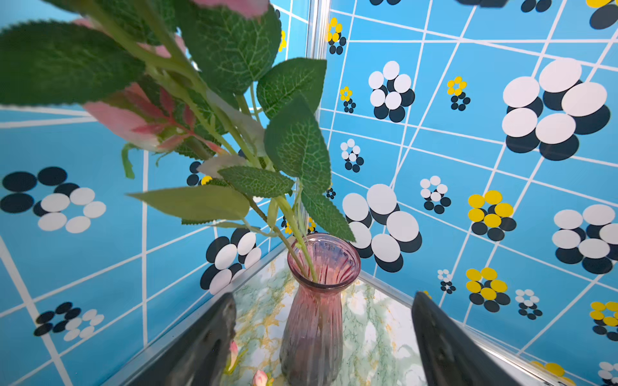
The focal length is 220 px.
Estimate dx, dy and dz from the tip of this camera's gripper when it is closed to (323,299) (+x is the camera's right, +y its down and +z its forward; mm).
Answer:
(5, 97, 193)

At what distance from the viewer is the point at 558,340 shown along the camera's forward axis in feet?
1.421

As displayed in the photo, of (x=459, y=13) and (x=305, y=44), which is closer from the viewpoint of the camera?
(x=459, y=13)

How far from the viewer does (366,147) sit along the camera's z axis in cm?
54.3

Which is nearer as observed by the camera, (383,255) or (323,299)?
(323,299)

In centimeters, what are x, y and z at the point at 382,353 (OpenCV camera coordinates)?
(11.8, 30.0, 40.2)

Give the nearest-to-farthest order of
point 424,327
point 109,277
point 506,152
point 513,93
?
1. point 424,327
2. point 109,277
3. point 513,93
4. point 506,152

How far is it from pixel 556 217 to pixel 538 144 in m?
0.129

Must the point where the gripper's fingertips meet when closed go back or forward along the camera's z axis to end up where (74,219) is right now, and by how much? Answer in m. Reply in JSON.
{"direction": "forward", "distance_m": 0.174}

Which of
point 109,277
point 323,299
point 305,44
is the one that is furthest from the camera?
point 305,44

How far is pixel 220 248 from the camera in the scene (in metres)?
0.487

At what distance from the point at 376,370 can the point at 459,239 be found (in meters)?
0.303

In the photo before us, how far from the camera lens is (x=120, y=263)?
1.069 ft

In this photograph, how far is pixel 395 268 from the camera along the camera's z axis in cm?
58.3

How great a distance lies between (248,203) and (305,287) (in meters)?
0.145

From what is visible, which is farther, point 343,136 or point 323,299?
point 343,136

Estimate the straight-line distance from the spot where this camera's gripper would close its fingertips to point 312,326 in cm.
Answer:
25.8

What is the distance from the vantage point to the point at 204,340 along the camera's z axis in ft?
0.236

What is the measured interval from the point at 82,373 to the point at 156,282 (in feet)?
0.430

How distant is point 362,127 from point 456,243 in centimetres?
32.9

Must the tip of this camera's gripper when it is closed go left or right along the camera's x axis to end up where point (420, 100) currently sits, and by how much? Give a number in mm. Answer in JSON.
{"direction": "right", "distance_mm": 213}

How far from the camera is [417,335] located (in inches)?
3.54

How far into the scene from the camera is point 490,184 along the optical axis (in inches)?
16.83

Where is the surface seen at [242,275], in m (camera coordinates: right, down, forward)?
(-0.188, 0.217, 0.531)

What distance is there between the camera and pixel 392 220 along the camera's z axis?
1.819 feet

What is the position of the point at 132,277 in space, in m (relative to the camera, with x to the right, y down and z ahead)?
(-0.299, 0.145, 0.346)

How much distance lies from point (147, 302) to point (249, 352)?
19.5 cm
